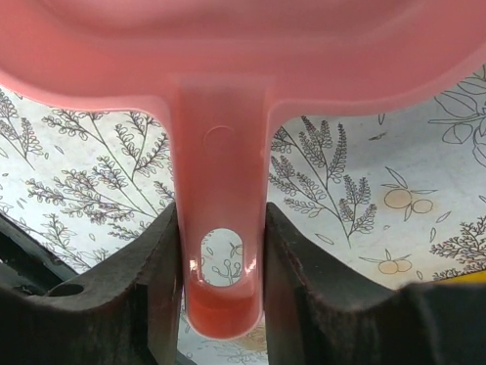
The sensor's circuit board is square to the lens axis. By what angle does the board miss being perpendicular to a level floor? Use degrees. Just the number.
45
